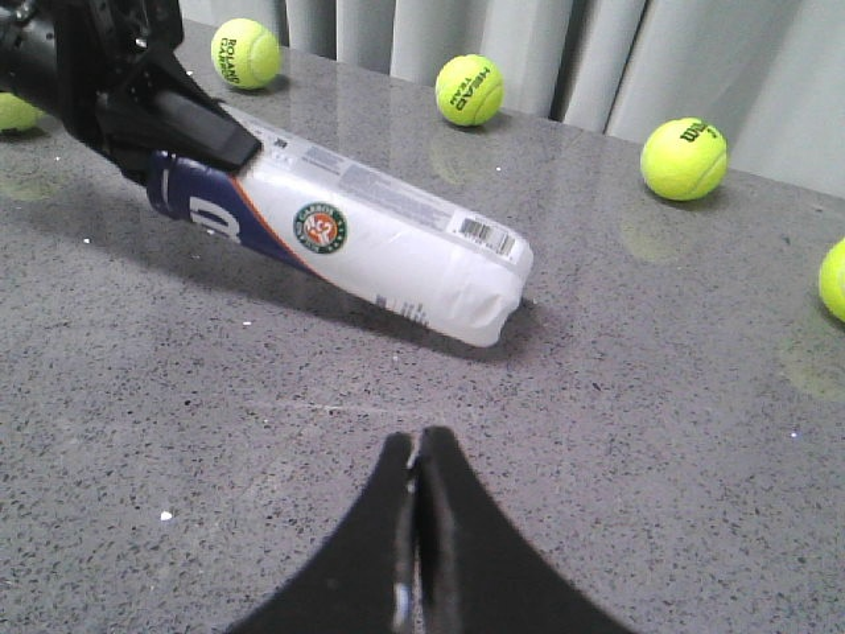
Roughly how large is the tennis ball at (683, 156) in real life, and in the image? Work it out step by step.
Physical size ≈ 6.6 cm
Edges: (683, 118), (683, 200)
Apparent size = 200 − 118 = 82 px
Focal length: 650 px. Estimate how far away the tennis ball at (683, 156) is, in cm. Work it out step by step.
Depth = focal length × physical size / apparent size = 650 × 6.6 / 82 = 52.3 cm
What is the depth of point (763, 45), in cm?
59.1
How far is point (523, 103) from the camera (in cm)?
68.9
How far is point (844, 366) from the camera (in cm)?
40.9
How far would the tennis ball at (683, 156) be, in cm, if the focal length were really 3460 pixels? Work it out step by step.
Depth = focal length × physical size / apparent size = 3460 × 6.6 / 82 = 278.5 cm
